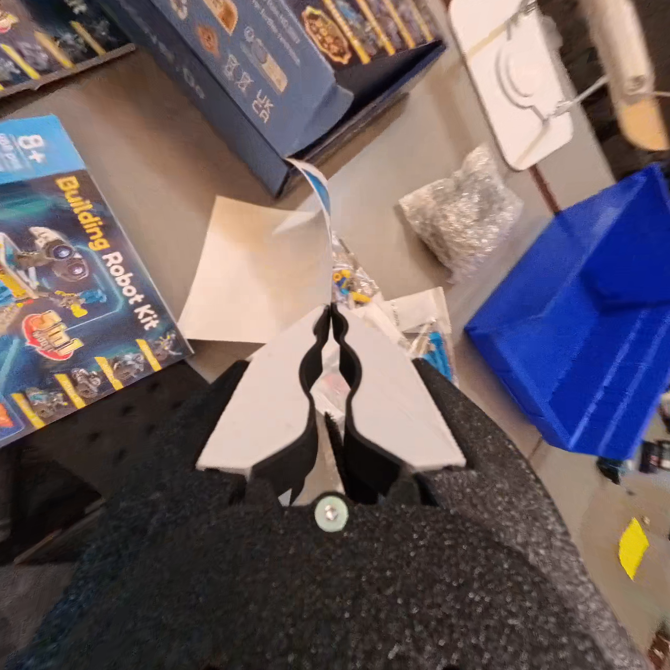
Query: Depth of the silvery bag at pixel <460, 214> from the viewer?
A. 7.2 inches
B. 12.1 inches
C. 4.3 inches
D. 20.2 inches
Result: B. 12.1 inches
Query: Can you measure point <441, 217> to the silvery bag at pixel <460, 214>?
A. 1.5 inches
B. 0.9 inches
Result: B. 0.9 inches
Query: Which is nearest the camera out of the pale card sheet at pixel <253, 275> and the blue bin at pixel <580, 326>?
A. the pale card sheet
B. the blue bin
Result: A. the pale card sheet
